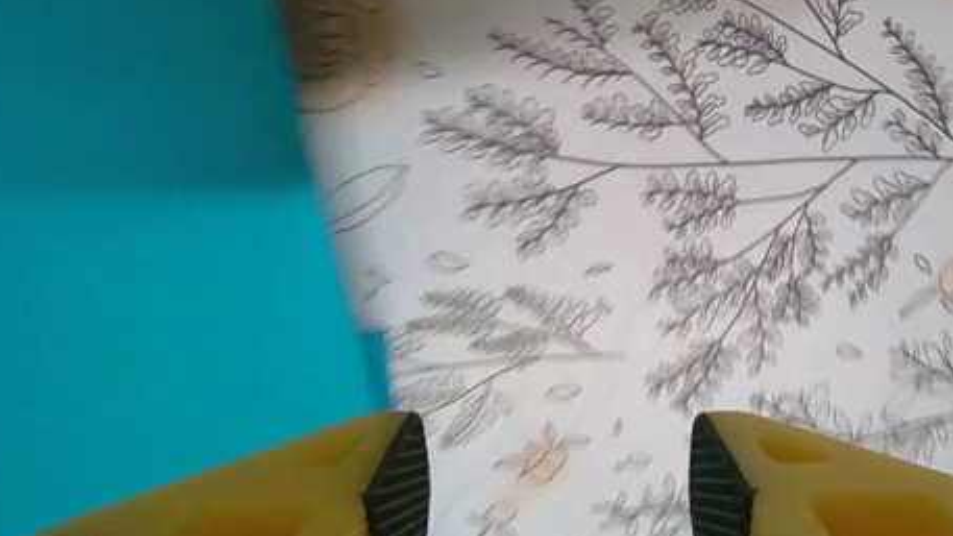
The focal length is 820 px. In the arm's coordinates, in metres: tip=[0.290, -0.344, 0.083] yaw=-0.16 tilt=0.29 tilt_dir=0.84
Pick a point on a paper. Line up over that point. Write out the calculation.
Paper: pixel (78, 172)
Going straight down, the gripper lands at: (502, 260)
Offset right in the image: about -0.069 m
Offset up in the image: about 0.024 m
Image right, in the arm's axes = (cos(yaw), sin(yaw)) = (cos(-0.16), sin(-0.16)) = (0.987, -0.159)
Image up, in the arm's axes = (-sin(yaw), cos(yaw)) = (0.159, 0.987)
Move = offset right * image right + offset up * image up = -0.069 * (0.987, -0.159) + 0.024 * (0.159, 0.987) = (-0.064, 0.035) m
Target = tip + move = (0.290, -0.344) + (-0.064, 0.035) = (0.226, -0.309) m
Distance to move = sqrt((-0.064)^2 + 0.035^2) = 0.073 m
Lined up before the move (within 0.02 m)? 0.073 >= 0.02, so no
